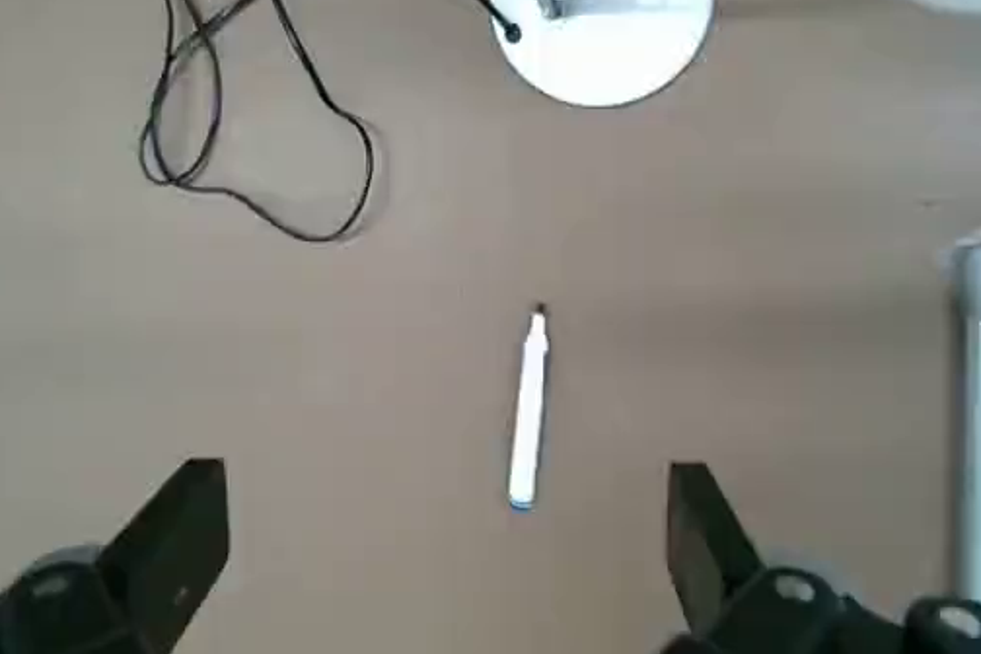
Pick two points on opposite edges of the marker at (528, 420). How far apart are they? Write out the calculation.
Real span ≈ 13.6 cm
Opposite edges: (519, 508), (541, 305)
Span in pixels = √((541 - 519)² + (508 - 305)²) = 204 px
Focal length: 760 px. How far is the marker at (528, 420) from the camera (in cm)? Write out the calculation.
Depth = focal length × real span / span in pixels = 760 × 13.6 / 204 = 50.7 cm
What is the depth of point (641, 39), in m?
0.473
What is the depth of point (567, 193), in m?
0.494
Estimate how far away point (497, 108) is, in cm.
49.7
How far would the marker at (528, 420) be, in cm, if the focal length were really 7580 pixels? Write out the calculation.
Depth = focal length × real span / span in pixels = 7580 × 13.6 / 204 = 505.3 cm
